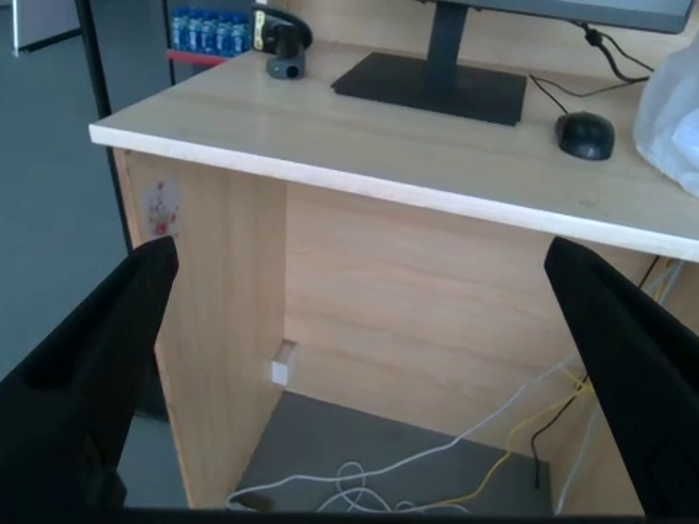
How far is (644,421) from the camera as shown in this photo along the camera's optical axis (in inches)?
3.62

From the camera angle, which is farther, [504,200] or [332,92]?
[332,92]

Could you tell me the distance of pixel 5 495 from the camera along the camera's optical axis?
6.2cm

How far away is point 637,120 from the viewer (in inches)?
21.84

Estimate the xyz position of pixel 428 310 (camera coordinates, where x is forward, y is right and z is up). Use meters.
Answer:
(1.096, 0.179, -0.113)

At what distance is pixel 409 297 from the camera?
1.089m

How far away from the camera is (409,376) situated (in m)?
1.236

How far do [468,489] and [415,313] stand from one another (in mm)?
479

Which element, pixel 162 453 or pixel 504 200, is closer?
pixel 504 200

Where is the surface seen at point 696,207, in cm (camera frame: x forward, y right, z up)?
(43.5, 30.6, 4.8)

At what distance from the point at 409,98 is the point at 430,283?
1.748 ft

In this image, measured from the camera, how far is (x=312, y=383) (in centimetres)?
135.2

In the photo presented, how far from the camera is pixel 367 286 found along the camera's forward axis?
3.592ft

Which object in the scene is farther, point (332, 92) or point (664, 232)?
point (332, 92)

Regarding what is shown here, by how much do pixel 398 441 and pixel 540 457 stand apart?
36.7 centimetres

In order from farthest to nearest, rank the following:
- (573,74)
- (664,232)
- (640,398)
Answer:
(573,74)
(664,232)
(640,398)

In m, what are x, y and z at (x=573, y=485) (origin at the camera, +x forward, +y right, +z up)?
(1.098, 0.507, -0.508)

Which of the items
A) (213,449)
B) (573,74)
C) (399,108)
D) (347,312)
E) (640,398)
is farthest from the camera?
(347,312)

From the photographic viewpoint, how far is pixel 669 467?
0.279ft

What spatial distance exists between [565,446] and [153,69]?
111.99 inches

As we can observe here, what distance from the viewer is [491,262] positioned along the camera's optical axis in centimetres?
99.0

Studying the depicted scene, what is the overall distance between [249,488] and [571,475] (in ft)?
2.492

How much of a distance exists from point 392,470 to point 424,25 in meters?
1.014
